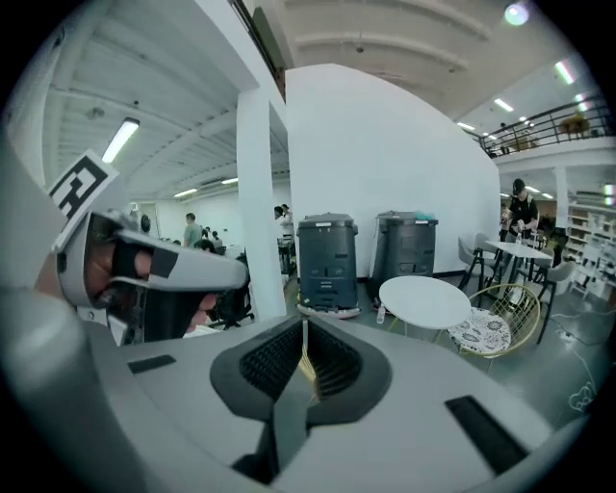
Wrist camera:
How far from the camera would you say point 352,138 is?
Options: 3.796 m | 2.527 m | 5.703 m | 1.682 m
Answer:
1.682 m
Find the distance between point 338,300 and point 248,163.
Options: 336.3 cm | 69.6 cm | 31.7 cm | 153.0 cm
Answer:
153.0 cm
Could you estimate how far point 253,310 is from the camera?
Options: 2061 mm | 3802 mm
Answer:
2061 mm
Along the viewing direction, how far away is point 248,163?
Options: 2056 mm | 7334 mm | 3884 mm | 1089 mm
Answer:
1089 mm
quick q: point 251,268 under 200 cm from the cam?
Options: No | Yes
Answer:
Yes
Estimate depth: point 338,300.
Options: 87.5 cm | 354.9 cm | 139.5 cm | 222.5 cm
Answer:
139.5 cm
